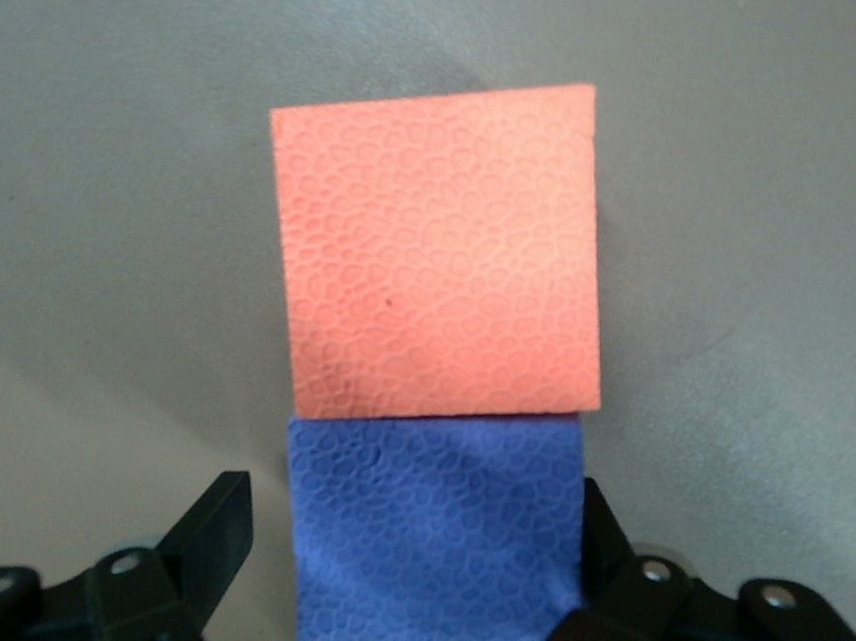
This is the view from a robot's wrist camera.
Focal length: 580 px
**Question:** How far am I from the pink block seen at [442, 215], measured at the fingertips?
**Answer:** 0.097 m

